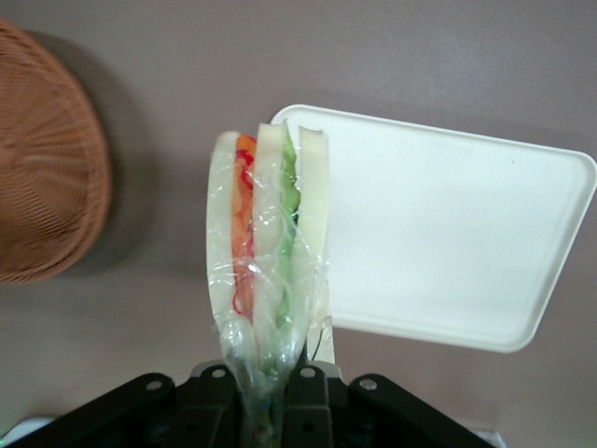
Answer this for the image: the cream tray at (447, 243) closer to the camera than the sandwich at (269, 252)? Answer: no
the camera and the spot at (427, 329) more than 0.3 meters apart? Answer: yes
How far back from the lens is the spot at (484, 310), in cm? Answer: Looks like 46.7 centimeters.
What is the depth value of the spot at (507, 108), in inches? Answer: Roughly 15.5 inches from the viewpoint.
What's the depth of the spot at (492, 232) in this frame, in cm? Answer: Depth: 43.6 centimeters.
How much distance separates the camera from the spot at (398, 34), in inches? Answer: It's about 14.9 inches away.
